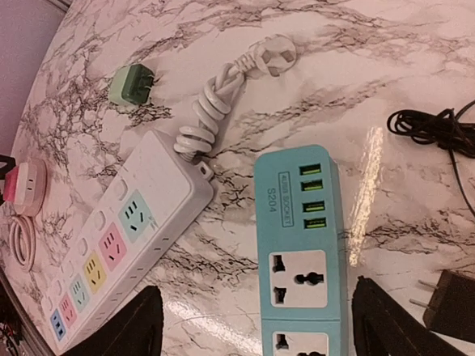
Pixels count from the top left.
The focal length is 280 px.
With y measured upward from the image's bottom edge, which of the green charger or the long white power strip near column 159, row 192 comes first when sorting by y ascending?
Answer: the long white power strip
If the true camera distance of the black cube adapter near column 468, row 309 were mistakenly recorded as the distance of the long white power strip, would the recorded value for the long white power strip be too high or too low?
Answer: too low
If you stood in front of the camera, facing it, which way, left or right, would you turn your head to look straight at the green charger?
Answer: right
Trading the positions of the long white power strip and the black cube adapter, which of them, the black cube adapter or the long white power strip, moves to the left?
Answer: the black cube adapter
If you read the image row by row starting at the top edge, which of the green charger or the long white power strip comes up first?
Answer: the green charger
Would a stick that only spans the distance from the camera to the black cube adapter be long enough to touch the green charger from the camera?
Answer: no
